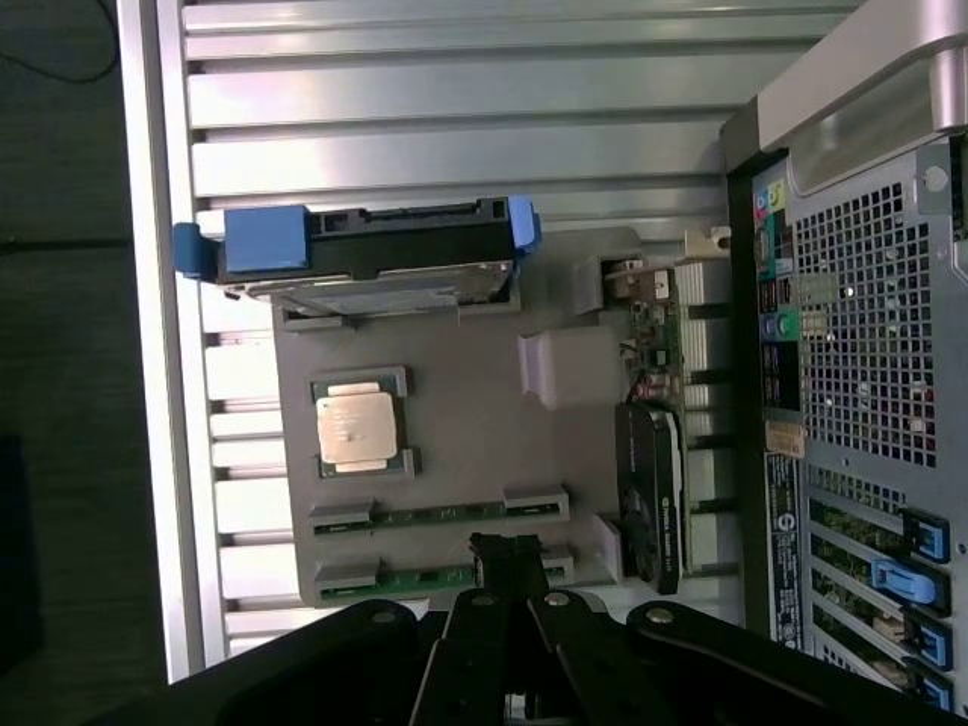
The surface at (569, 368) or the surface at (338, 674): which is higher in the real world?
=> the surface at (338, 674)
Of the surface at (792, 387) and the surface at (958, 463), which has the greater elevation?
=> the surface at (958, 463)
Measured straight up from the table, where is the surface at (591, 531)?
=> 0.000 meters
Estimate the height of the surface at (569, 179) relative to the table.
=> 0.000 meters
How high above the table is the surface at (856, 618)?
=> 0.057 meters
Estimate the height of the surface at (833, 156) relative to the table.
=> 0.085 meters
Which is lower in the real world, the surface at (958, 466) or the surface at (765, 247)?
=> the surface at (765, 247)
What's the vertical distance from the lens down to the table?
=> 0.351 meters
